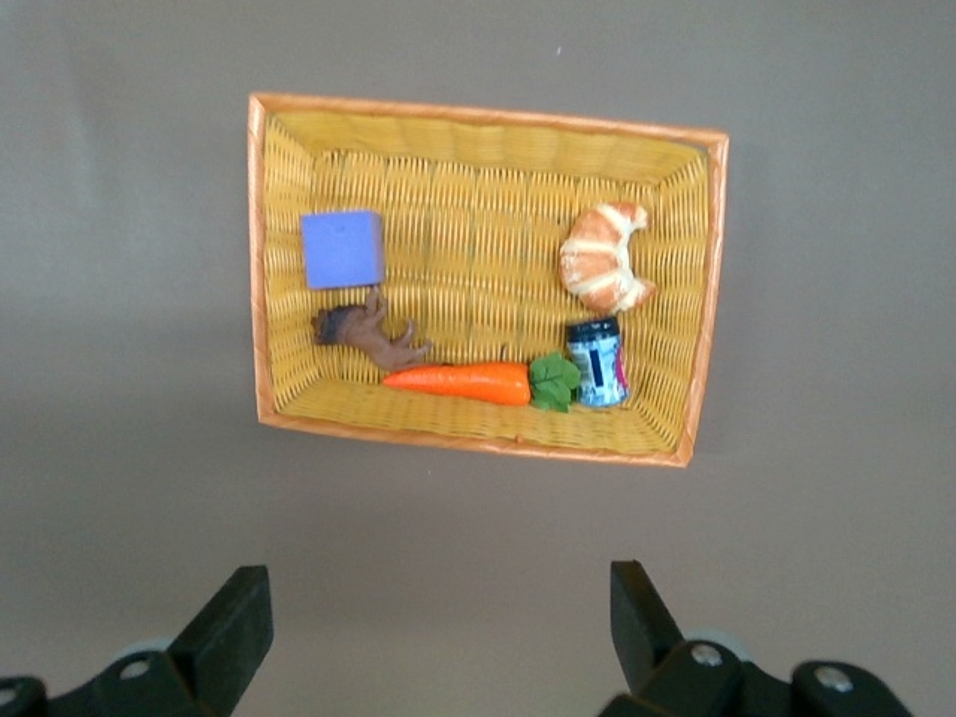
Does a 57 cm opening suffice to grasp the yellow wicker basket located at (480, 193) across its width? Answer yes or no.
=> yes
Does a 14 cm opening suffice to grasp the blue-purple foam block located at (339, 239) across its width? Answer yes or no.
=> yes
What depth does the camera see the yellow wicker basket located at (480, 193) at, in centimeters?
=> 53.4 cm
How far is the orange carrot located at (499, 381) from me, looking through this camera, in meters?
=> 0.540 m
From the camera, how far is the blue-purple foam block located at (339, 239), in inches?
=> 19.3 in
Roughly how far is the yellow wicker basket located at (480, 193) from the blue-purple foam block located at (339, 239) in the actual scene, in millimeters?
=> 137 mm
